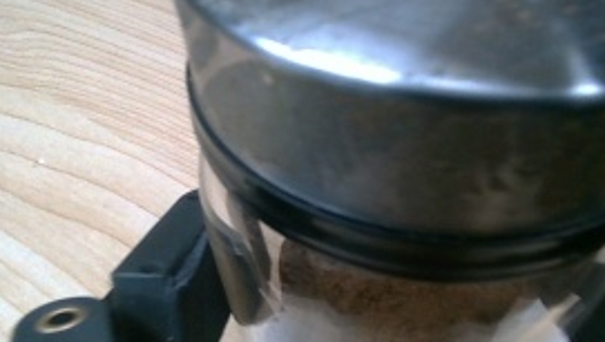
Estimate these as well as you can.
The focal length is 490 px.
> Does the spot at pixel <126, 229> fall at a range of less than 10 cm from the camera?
No.
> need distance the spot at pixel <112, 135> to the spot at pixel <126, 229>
From the spot at pixel <112, 135> to the spot at pixel <126, 229> it is 4.4 cm.
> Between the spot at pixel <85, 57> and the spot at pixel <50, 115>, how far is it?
Between the spot at pixel <50, 115> and the spot at pixel <85, 57>, the distance is 3.7 cm.
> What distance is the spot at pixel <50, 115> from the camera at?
Looking through the camera, the spot at pixel <50, 115> is about 18.8 cm away.
